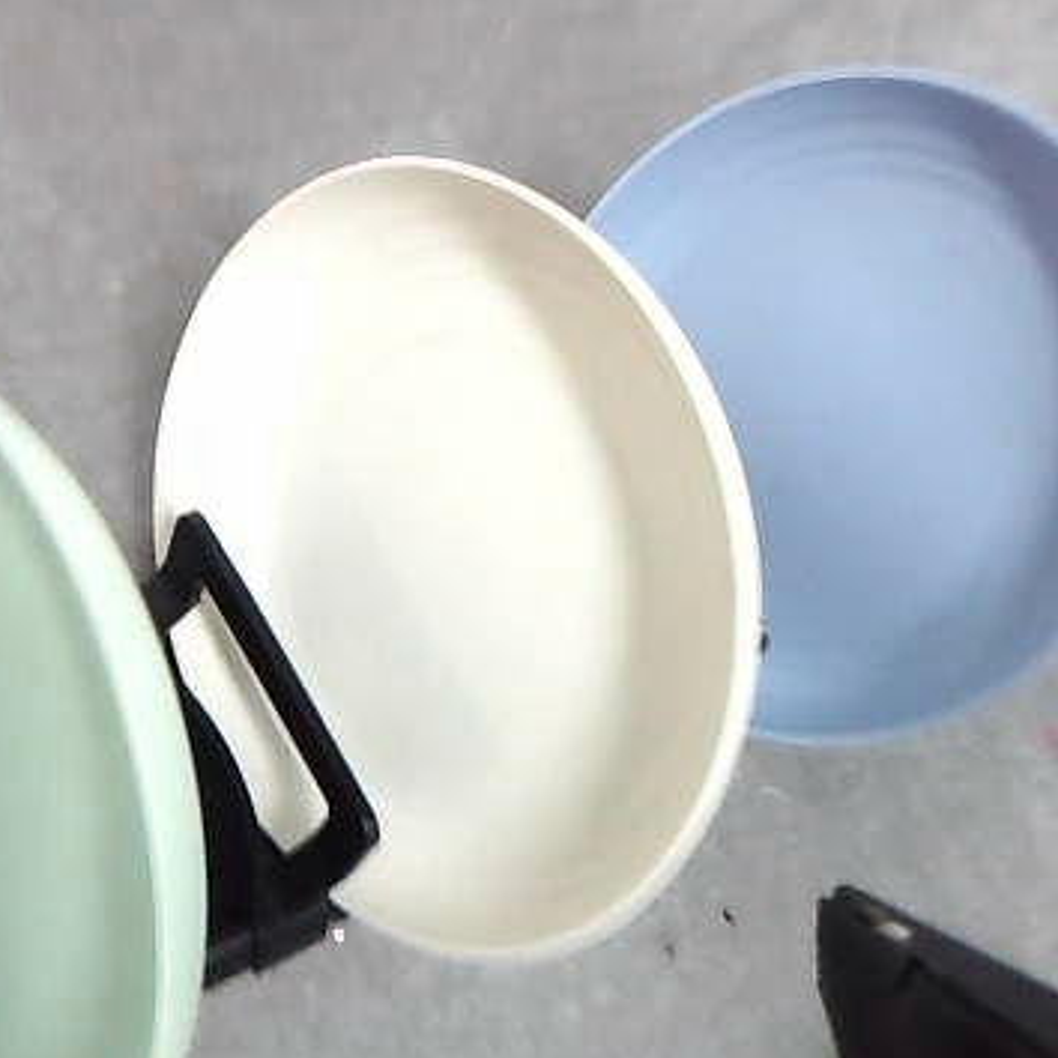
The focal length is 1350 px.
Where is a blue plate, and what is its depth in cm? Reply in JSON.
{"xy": [919, 303], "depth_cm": 39.9}
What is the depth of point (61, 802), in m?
0.28
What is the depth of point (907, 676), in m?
0.40
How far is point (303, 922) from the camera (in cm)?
38.8
